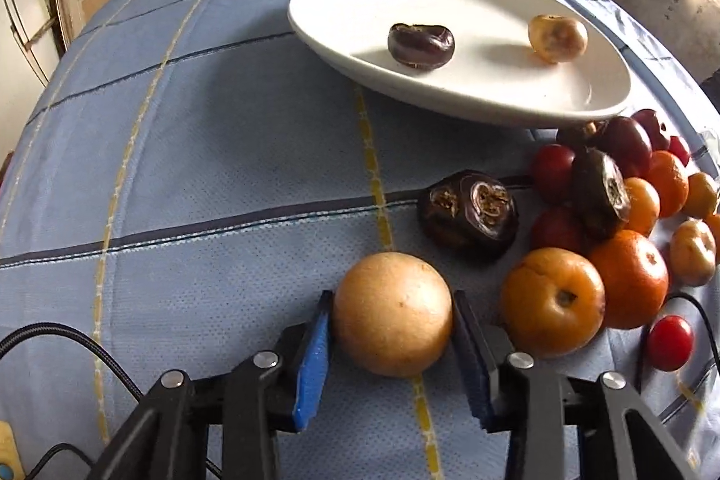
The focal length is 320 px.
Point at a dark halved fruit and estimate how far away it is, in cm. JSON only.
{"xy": [468, 214], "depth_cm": 12.8}
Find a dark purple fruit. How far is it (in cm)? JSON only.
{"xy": [421, 44], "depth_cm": 15.9}
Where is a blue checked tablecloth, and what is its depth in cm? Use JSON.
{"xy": [189, 170], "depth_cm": 15.0}
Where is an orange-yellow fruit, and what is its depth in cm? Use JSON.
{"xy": [553, 308], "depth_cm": 10.2}
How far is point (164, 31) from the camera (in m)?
0.218
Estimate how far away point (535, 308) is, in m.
0.104
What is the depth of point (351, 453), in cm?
10.0
